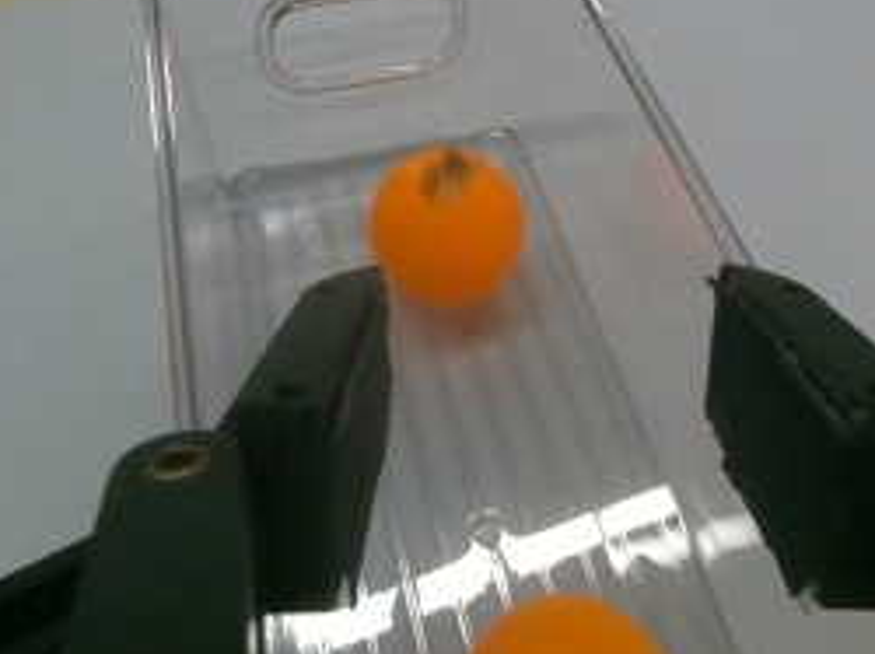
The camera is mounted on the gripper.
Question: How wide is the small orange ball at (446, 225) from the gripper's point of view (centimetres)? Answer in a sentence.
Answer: My estimate is 3.9 cm.

